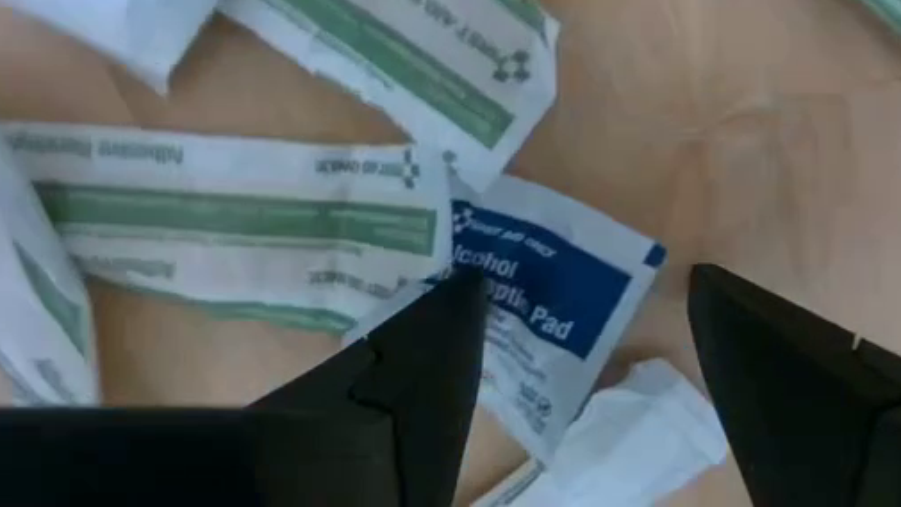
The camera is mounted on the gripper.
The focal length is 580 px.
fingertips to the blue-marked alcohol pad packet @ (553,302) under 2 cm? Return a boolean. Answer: True
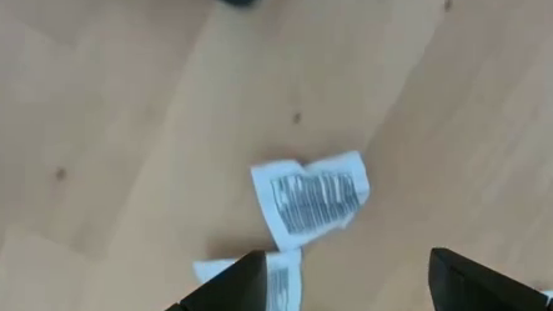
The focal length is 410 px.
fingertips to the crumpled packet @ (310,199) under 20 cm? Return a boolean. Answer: True
